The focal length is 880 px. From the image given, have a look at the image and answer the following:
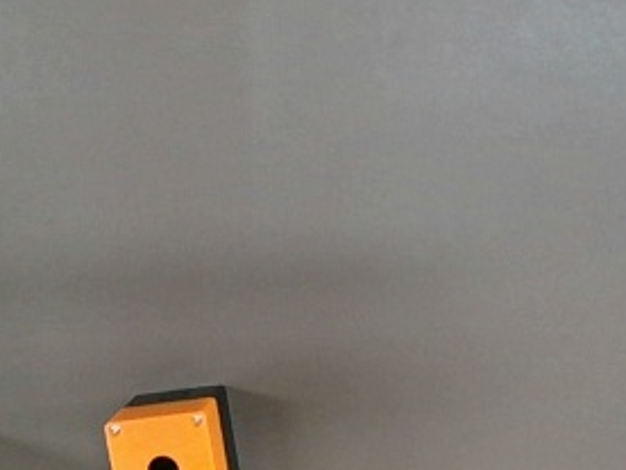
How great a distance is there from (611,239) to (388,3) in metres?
0.235

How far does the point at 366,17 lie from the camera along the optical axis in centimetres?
62.5

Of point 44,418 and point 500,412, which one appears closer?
point 500,412

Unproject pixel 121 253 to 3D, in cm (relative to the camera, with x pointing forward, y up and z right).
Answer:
(67.2, -1.3, -14.1)

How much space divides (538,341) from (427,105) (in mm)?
193

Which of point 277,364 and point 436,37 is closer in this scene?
point 436,37

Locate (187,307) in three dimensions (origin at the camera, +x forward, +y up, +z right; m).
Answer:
(0.671, -0.054, -0.092)

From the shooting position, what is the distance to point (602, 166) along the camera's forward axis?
2.026 feet

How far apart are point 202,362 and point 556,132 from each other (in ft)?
1.027

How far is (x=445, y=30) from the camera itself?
0.619 metres

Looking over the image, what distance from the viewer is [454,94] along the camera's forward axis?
62.5 cm

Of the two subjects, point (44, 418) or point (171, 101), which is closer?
point (171, 101)

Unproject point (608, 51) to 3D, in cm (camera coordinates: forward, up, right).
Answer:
(60.6, 13.1, 21.1)

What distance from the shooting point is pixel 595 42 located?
1.989ft

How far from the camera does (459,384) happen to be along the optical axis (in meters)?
0.653

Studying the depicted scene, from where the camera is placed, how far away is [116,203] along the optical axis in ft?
2.188

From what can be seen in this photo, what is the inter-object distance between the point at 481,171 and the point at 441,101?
0.193 feet

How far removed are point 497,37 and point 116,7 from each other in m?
0.276

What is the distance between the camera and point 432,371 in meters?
0.654

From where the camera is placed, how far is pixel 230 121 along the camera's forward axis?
2.127 ft

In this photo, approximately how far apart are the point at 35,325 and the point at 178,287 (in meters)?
0.114
